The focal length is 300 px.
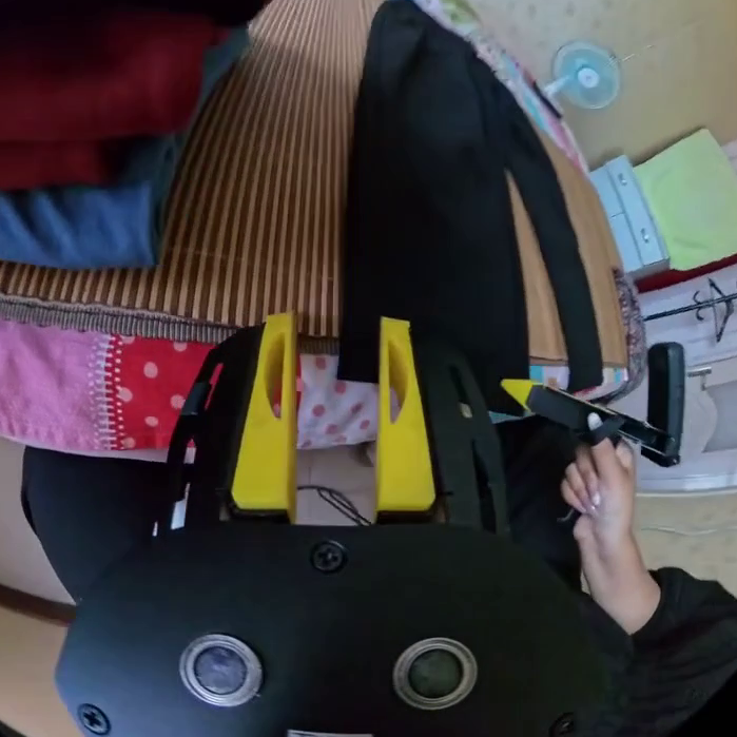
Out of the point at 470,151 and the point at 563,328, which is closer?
the point at 470,151

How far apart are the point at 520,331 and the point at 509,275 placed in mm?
67

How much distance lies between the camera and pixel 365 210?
0.213 metres

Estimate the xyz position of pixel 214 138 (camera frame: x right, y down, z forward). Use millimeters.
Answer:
(-107, -158, 148)

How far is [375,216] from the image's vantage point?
8.62 inches

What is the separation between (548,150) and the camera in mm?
634

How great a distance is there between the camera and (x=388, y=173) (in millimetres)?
230

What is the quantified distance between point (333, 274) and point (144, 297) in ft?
0.405

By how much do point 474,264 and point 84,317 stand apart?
0.326 metres

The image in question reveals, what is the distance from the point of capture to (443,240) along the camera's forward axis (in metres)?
0.260

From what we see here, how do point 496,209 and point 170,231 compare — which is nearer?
point 170,231

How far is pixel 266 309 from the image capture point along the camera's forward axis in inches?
6.62

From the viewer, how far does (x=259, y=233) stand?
0.549 ft

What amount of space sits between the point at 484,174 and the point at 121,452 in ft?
1.522

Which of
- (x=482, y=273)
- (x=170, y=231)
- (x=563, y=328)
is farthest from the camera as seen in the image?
(x=563, y=328)

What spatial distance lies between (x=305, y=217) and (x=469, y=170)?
0.241 meters

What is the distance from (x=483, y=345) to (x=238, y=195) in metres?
0.249

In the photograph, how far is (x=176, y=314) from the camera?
5.58 inches

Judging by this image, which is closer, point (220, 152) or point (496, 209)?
point (220, 152)

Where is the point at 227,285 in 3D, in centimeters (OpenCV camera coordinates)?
(-8.3, -4.8, 15.7)

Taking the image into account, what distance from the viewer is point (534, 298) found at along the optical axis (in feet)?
1.234

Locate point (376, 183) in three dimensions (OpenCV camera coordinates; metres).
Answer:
(0.010, -0.156, 0.222)

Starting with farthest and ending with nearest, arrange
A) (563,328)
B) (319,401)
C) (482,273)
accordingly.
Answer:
(563,328), (482,273), (319,401)
